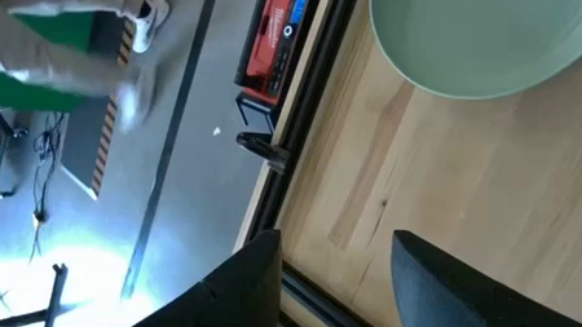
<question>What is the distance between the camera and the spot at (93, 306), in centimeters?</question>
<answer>252.9 centimeters</answer>
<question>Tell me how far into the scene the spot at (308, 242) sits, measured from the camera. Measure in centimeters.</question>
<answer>46.2 centimeters</answer>
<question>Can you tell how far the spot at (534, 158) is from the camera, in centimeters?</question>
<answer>32.5 centimeters</answer>
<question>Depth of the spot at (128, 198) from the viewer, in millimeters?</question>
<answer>2302 millimeters</answer>
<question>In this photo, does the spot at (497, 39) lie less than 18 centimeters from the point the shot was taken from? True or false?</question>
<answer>false</answer>
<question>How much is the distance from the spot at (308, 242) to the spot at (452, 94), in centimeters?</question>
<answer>22.1 centimeters</answer>
